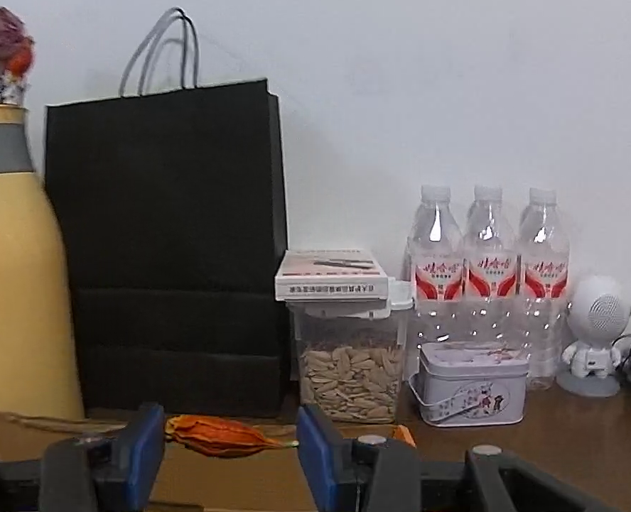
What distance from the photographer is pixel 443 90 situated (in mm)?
574

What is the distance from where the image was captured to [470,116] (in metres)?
0.58

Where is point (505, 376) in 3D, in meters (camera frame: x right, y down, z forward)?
(0.184, 0.110, 0.472)

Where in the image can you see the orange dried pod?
[224, 429]

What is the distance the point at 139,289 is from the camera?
50.7 centimetres

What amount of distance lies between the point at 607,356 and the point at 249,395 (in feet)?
1.36

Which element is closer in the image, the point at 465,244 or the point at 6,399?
the point at 6,399

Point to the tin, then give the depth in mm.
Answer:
(472, 383), 471 mm

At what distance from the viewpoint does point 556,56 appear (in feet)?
1.84

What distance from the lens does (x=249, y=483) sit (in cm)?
33.0

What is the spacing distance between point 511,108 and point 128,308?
48.0 cm

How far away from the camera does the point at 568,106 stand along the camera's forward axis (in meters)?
0.57

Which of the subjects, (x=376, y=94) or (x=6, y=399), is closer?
(x=6, y=399)

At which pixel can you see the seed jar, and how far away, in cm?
(348, 368), 48.1 cm

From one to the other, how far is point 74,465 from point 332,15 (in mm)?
585

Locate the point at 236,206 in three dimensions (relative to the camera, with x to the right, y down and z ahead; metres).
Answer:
(-0.073, -0.046, 0.485)

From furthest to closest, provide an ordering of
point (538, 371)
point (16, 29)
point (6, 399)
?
1. point (538, 371)
2. point (16, 29)
3. point (6, 399)

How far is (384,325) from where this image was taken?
0.48m

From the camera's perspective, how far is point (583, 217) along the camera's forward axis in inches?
22.96

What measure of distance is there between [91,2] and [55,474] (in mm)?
660
